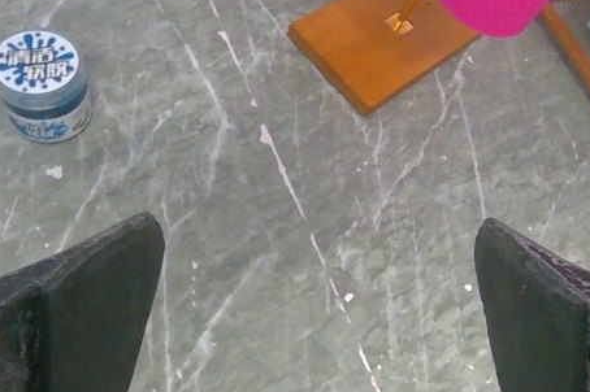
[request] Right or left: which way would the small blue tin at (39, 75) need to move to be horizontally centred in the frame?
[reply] right
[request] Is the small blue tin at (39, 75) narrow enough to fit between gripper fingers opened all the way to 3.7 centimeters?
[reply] no
